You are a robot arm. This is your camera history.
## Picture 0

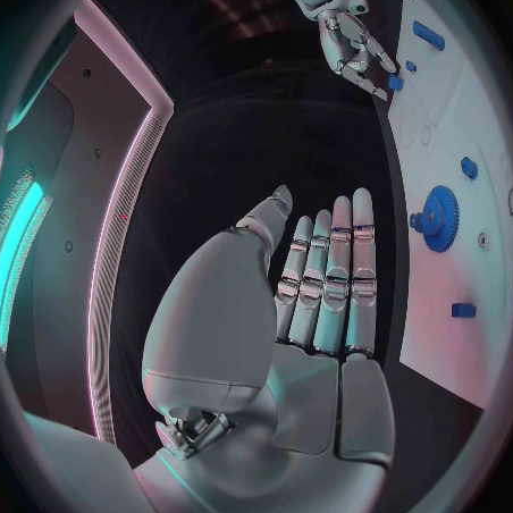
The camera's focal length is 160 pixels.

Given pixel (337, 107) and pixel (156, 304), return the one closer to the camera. The nearer to the camera, of pixel (337, 107) and pixel (156, 304), is pixel (337, 107).
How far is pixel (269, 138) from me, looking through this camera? Pixel (269, 138) appears at a camera distance of 56.5 cm.
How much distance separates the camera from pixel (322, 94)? Looking through the camera, pixel (322, 94) is about 52.5 cm away.
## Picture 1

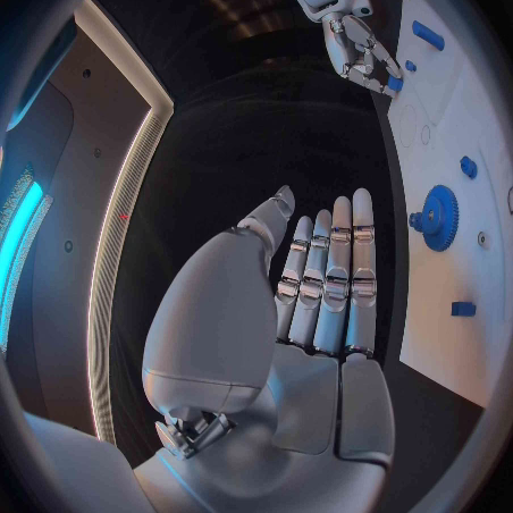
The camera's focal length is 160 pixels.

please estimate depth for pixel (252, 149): Seen from the camera, pixel (252, 149) lies at a depth of 58.2 cm.
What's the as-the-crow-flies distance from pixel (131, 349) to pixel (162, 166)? Between pixel (131, 349) and pixel (162, 166), the distance is 91.7 cm.
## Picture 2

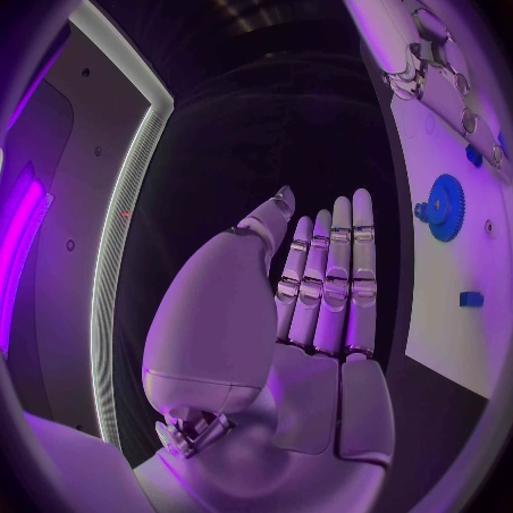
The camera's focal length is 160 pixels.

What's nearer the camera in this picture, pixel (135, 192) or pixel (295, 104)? Comparing how far pixel (135, 192) and pixel (295, 104) are from the camera, the nearer is pixel (295, 104).
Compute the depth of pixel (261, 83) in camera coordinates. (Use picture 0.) From the lens, pixel (261, 83) is about 67.7 cm away.
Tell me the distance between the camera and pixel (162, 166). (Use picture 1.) Pixel (162, 166) appears at a camera distance of 84.7 cm.
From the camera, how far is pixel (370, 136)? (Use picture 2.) The z-distance from the camera to pixel (370, 136) is 39.4 cm.
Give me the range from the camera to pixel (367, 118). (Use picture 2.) The camera depth at pixel (367, 118) is 40.6 cm.
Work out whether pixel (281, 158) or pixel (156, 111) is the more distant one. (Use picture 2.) For pixel (281, 158) versus pixel (156, 111), the deeper object is pixel (156, 111).
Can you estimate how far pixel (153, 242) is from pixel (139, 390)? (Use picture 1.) From pixel (139, 390) to pixel (153, 242) it is 65.0 cm.
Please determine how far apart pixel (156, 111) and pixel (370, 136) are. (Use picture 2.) Measured point to point, pixel (156, 111) and pixel (370, 136) are 156.7 cm apart.
